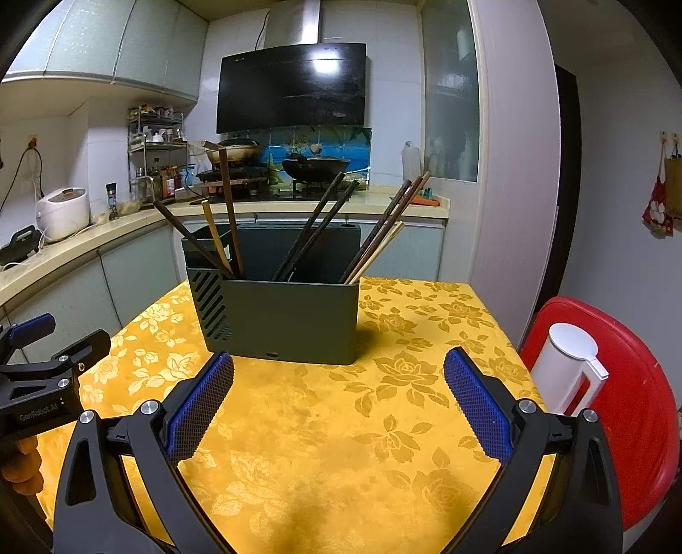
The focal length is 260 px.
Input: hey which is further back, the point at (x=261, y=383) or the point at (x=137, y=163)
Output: The point at (x=137, y=163) lies farther out.
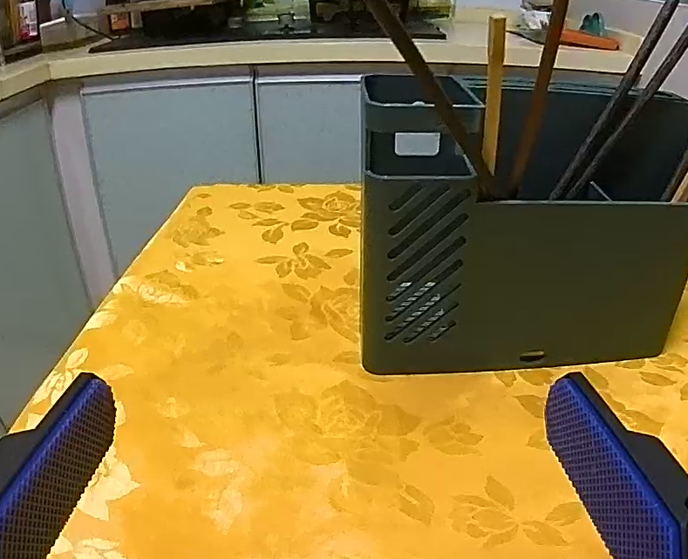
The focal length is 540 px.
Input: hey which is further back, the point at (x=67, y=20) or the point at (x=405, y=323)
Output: The point at (x=67, y=20) lies farther out.
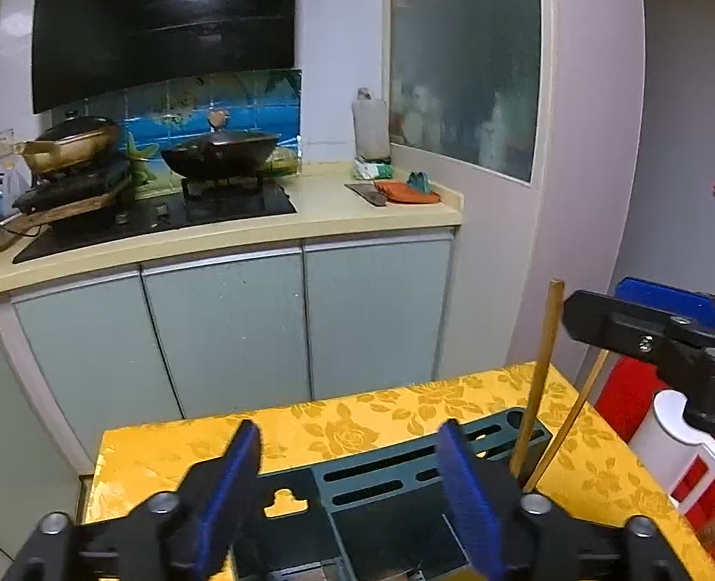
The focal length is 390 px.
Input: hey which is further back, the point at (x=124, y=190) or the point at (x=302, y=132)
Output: The point at (x=302, y=132) lies farther out.
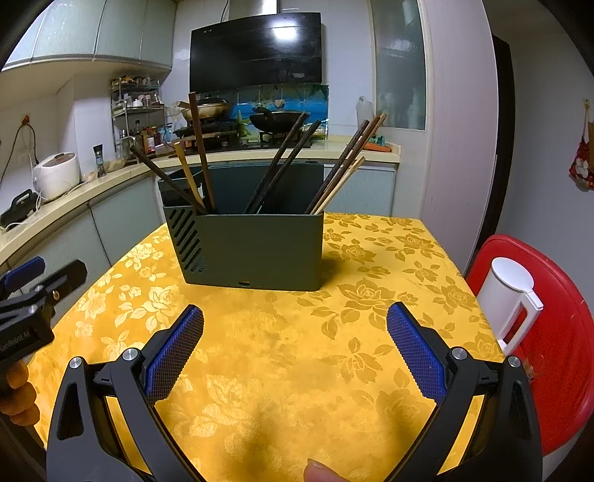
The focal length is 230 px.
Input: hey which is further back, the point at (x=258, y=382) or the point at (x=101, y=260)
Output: The point at (x=101, y=260) lies farther out.
